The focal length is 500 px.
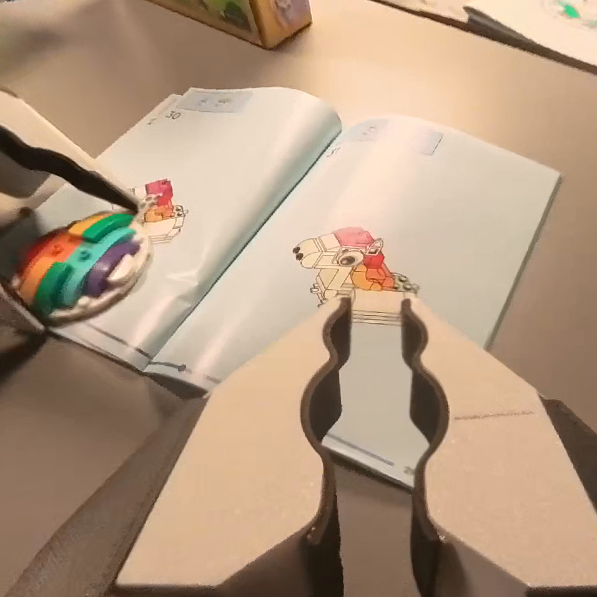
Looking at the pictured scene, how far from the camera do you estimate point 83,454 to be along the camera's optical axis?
0.20 meters

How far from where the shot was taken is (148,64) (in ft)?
1.27

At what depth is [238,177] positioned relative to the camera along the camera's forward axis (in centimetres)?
26.5

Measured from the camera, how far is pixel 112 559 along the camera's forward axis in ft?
0.23

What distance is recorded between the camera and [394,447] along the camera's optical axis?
0.17 meters

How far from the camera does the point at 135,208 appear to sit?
272mm

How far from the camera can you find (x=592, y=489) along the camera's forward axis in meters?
0.07

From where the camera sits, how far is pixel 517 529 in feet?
0.21

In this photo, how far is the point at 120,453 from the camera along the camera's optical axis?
0.628ft

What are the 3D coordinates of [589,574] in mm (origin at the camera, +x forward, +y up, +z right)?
(56, -36, 38)
